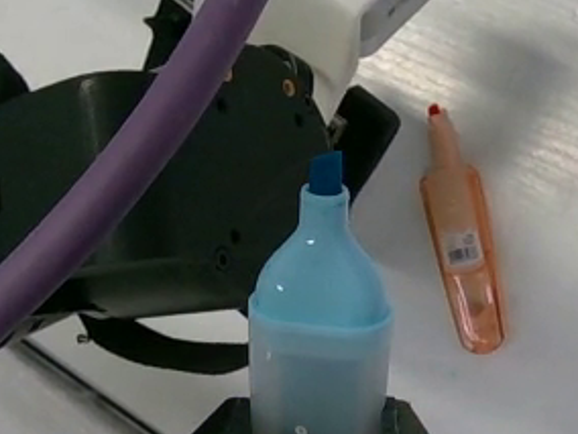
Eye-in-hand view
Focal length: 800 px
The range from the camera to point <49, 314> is 194 millimeters.
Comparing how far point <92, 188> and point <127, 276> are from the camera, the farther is point <127, 276>.
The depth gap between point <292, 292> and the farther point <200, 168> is 30 millimeters.
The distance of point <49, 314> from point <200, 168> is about 64 millimeters.
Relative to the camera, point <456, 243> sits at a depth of 351 millimeters.
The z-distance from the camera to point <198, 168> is 157 millimeters.
